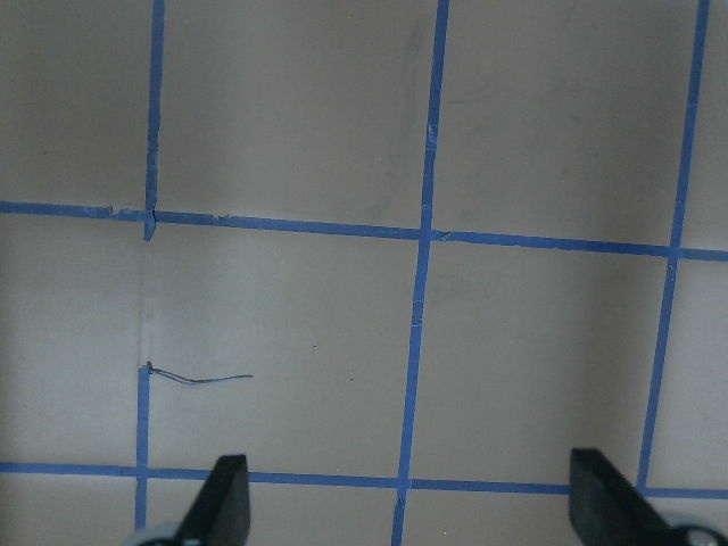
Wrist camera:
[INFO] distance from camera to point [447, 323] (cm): 49.5
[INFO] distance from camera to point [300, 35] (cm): 45.9
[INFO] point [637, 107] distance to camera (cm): 48.2
